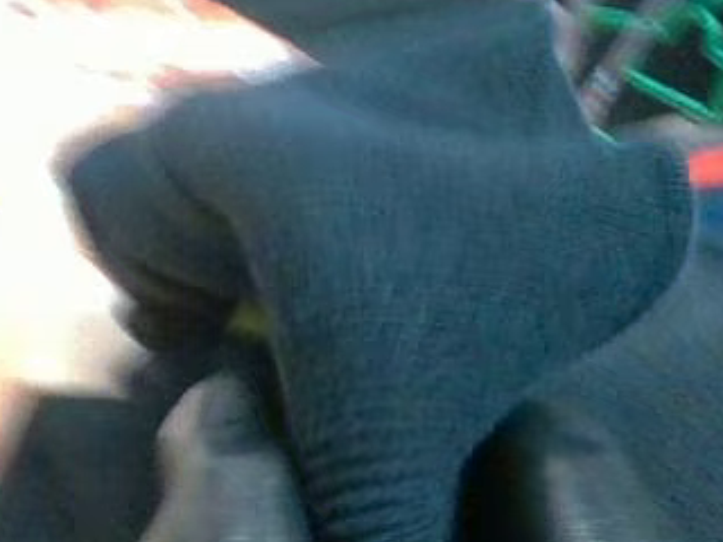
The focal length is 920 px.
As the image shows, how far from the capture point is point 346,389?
71mm

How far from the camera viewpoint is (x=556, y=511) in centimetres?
6.8

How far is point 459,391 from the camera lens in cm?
7.6

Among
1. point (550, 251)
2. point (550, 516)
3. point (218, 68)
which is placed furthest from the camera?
point (218, 68)

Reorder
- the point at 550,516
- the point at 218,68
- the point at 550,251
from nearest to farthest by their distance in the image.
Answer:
the point at 550,516 < the point at 550,251 < the point at 218,68

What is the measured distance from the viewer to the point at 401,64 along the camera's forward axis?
0.13 meters

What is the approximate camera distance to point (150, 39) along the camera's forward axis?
1.593 feet

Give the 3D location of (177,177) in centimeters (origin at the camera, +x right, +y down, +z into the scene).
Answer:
(-2.3, -1.2, 11.5)

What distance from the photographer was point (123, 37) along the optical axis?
0.48 meters

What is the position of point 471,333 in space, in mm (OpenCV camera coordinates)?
(9, 6, 80)

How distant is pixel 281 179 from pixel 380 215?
0.43 inches

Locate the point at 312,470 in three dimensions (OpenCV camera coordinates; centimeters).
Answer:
(-0.4, 1.5, 6.9)

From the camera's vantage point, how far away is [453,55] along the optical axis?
0.13 metres

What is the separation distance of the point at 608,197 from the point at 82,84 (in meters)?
0.37

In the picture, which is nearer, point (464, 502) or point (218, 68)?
point (464, 502)

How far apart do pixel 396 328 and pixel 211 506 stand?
0.02m

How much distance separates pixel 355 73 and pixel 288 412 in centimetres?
6.3

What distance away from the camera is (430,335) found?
0.08 metres

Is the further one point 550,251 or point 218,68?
point 218,68

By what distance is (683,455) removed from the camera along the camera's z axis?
96 mm

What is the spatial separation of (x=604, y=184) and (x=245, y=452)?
0.160 ft
